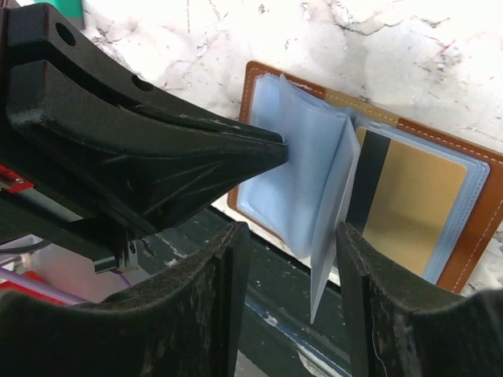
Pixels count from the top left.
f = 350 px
Question: What is the projected distance from the fingertips to the gold credit card seen at x=411, y=208 along the approach direction?
a. 22 millimeters
b. 48 millimeters
Answer: a. 22 millimeters

Question: does the gripper need to shift right to line up with the gold credit card seen at x=411, y=208
a. No
b. Yes
Answer: b. Yes

